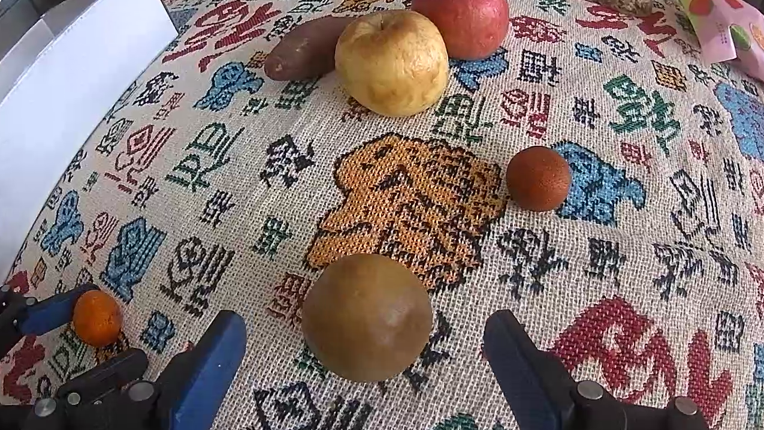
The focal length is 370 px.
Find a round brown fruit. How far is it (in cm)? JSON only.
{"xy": [365, 314], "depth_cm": 11.3}
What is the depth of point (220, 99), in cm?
25.3
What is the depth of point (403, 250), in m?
0.167
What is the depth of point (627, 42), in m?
0.222
